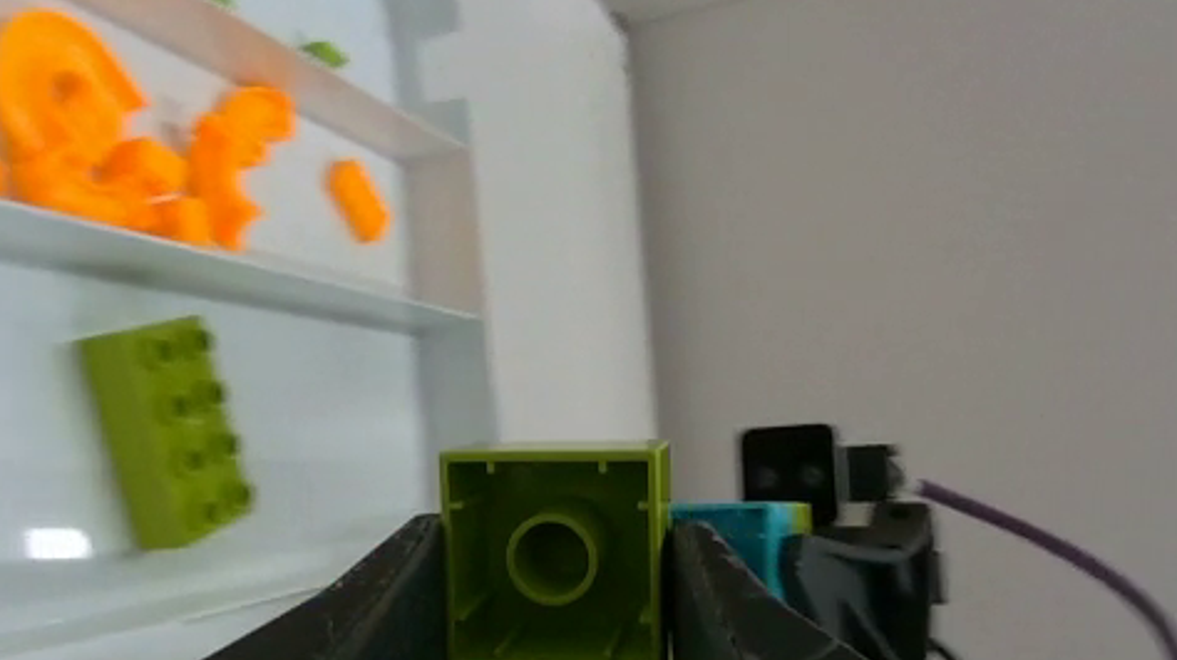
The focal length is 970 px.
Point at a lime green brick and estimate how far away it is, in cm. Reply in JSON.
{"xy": [157, 393], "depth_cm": 27.0}
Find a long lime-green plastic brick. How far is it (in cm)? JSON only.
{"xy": [554, 529], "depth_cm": 15.3}
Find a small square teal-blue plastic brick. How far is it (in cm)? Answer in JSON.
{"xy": [753, 529], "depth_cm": 22.7}
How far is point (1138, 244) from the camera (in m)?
0.720
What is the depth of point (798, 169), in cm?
80.9
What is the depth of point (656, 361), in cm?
83.5
